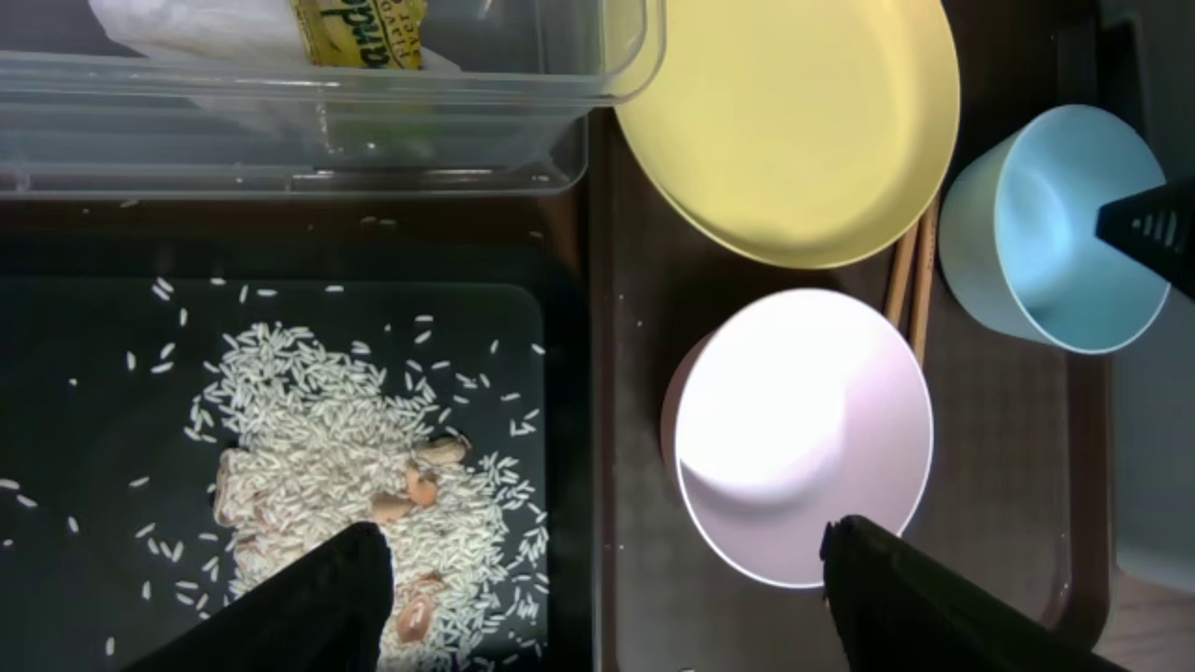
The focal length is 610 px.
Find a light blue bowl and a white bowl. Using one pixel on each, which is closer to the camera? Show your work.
Light blue bowl: at (1042, 282), depth ≈ 32.8 cm
White bowl: at (803, 437), depth ≈ 29.0 cm
Comparison: 29.0 < 32.8
Closer: white bowl
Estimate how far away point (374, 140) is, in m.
0.219
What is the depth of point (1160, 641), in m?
0.357
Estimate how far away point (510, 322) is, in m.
0.254
